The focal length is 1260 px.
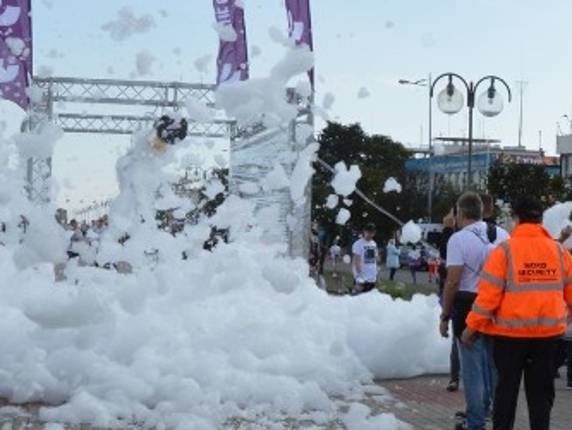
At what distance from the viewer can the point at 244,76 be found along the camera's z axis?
597 inches

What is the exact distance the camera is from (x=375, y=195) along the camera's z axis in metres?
46.8

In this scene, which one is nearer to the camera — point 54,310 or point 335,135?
point 54,310

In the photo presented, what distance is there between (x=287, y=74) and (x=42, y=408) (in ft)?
15.4

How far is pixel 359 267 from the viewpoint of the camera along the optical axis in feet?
81.7

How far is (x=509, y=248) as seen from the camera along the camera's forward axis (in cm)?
904

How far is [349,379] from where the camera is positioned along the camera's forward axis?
1328cm

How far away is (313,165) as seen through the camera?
16.4 m

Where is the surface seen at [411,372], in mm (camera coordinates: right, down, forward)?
(1426, 1792, 14208)

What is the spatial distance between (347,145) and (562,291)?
229 ft

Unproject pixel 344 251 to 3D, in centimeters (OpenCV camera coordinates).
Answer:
(215, 136, 4615)

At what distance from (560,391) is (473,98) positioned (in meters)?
14.1

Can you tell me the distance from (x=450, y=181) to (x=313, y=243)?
3748cm

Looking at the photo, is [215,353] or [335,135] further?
[335,135]

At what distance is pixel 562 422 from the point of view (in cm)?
1124

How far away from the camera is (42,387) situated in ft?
38.9

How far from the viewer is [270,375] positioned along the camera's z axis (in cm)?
1201

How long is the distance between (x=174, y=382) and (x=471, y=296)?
2.73m

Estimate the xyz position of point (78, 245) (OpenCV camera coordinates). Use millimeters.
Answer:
(-2224, 332, 13877)

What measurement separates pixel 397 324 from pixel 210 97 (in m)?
3.63
